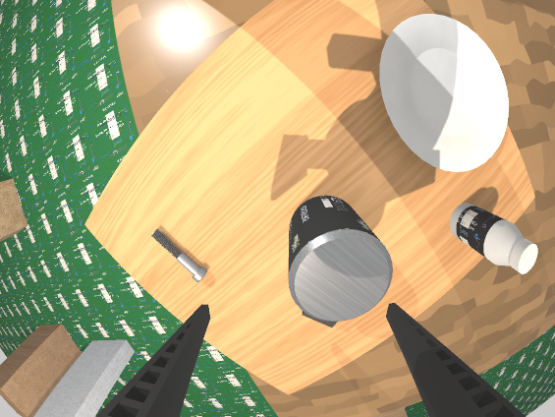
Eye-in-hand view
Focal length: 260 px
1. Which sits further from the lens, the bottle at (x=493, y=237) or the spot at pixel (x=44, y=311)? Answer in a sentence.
Between the spot at pixel (x=44, y=311) and the bottle at (x=493, y=237), the object deeper in the scene is the spot at pixel (x=44, y=311).
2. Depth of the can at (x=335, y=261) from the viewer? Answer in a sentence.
The depth of the can at (x=335, y=261) is 6.2 in.
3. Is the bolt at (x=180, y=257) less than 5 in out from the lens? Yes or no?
no
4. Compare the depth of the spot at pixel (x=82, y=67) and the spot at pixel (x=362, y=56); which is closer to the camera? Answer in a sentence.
Comparing the spot at pixel (x=82, y=67) and the spot at pixel (x=362, y=56), the smaller distance from the camera belongs to the spot at pixel (x=362, y=56).
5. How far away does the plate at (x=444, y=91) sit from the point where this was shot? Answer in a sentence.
The plate at (x=444, y=91) has a depth from the camera of 8.6 in.
